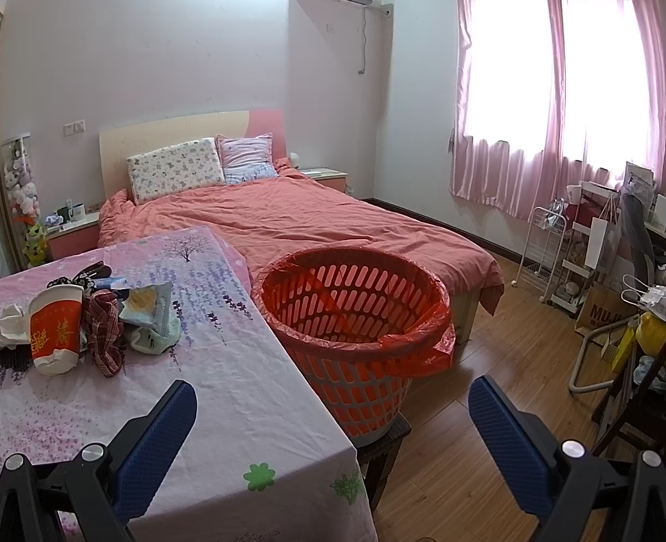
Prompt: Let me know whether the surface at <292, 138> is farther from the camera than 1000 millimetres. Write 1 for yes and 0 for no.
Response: 1

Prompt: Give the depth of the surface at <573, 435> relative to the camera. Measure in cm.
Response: 91

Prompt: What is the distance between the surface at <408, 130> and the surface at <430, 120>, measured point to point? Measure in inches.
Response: 12

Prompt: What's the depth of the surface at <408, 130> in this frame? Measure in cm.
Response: 299

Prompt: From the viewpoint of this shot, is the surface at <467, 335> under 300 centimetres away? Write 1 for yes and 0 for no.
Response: 1

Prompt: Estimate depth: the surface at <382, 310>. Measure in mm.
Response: 606

